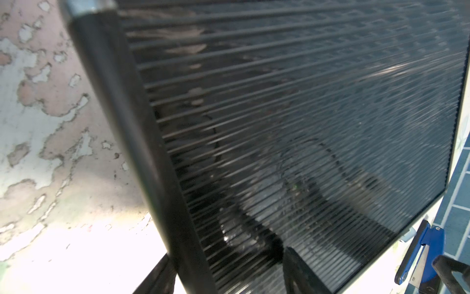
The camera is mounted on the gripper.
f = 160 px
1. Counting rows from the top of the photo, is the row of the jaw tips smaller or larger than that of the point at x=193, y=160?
larger
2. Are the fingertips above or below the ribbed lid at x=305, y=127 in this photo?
below
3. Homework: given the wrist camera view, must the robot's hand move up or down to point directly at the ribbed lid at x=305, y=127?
up
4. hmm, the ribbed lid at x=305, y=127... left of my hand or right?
right
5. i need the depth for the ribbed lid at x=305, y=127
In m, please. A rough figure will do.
0.08 meters
